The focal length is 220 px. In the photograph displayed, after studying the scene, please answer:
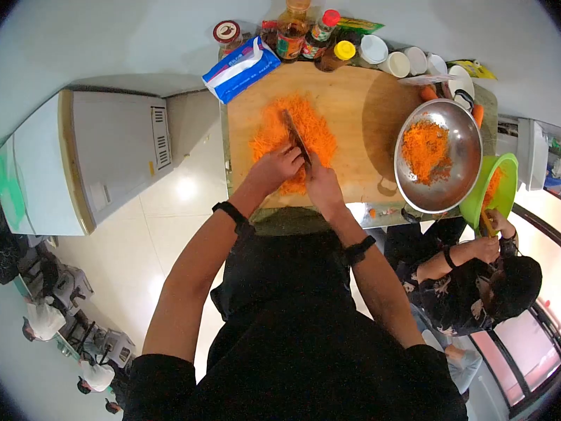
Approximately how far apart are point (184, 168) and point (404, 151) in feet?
4.06

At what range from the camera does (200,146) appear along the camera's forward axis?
1.26 meters

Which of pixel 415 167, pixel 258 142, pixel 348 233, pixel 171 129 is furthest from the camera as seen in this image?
pixel 171 129

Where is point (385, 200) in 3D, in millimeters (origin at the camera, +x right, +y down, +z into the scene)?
(350, -33, 661)

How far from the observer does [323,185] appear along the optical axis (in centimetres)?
46.5

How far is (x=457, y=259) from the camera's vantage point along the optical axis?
0.58 metres

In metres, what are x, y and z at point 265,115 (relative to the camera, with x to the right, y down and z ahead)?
(-0.039, -0.241, 0.509)

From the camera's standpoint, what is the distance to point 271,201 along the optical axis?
61.9cm

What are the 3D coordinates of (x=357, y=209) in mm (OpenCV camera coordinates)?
(247, -1, 663)

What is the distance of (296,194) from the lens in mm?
620

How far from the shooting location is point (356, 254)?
1.353ft

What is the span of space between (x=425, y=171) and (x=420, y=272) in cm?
41.9

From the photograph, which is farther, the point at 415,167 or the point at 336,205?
the point at 415,167

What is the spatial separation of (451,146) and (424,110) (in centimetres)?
17.9

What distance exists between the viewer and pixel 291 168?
466 mm

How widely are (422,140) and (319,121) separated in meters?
0.35

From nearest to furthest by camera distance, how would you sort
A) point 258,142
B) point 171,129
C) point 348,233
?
point 348,233
point 258,142
point 171,129

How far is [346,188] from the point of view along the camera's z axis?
63.7 centimetres

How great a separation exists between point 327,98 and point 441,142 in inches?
16.96

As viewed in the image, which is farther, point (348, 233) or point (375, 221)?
point (375, 221)

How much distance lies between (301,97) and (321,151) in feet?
0.51

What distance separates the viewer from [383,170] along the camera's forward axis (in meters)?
0.62

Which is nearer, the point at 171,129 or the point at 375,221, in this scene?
the point at 375,221
